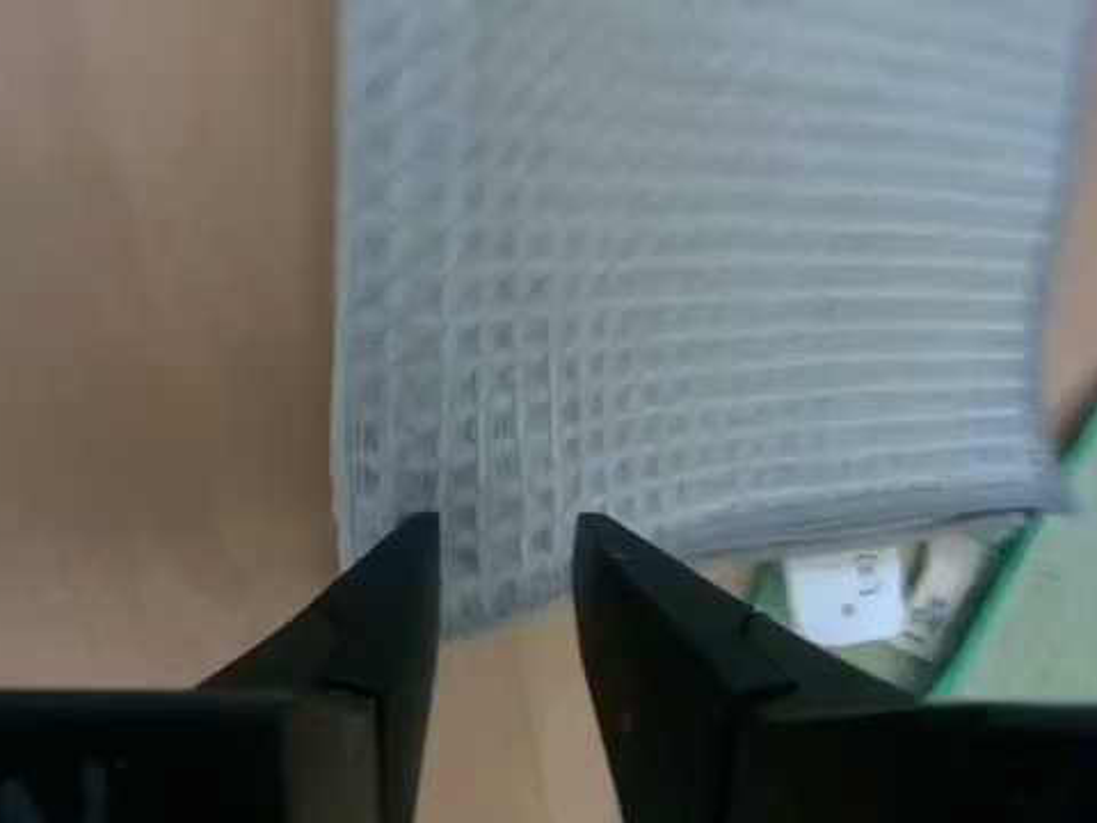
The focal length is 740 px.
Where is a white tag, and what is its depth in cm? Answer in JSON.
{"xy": [846, 609], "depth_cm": 16.8}
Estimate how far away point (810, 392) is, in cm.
15.8
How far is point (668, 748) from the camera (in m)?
0.073
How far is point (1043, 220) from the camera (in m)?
0.180
